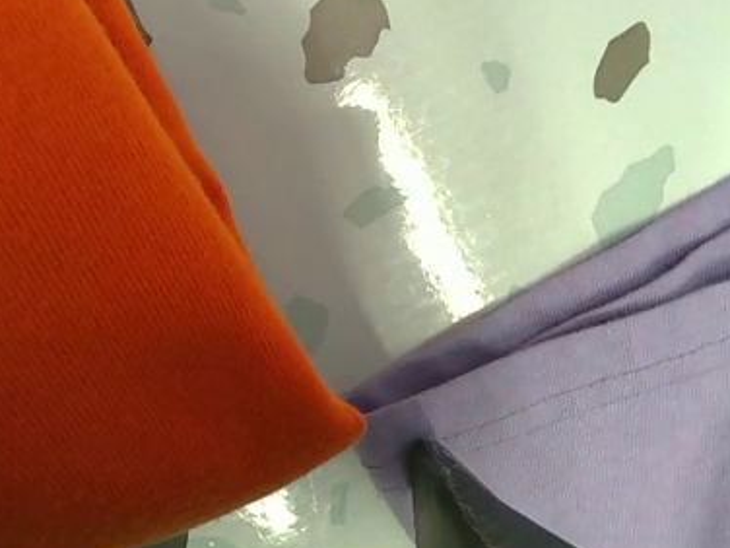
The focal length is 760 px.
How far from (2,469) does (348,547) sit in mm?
96

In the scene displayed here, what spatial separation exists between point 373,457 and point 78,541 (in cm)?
7.6

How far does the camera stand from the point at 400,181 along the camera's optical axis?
139mm

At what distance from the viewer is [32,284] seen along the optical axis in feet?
0.271

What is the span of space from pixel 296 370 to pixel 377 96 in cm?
5.6

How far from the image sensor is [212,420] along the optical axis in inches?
3.69

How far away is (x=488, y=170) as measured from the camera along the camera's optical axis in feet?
0.462

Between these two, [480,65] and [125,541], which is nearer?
[125,541]

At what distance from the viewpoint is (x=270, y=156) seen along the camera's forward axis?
0.440 ft

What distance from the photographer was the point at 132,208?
0.089 meters

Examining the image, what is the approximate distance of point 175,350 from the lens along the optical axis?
0.296ft

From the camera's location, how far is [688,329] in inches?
6.08

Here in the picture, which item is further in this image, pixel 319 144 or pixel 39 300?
pixel 319 144

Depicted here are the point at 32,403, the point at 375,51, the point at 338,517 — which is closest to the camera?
the point at 32,403

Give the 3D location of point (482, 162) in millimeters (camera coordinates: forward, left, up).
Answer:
(140, -21, 20)

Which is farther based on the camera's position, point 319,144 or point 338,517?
point 338,517

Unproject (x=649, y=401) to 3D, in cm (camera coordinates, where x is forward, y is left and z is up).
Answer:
(16.0, -6.0, -2.7)

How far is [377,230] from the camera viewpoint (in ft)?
0.463

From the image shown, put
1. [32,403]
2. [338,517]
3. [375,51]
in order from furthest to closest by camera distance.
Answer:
[338,517]
[375,51]
[32,403]

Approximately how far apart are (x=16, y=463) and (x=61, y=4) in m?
0.054

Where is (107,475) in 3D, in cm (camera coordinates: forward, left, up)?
(8.7, 3.0, -2.4)
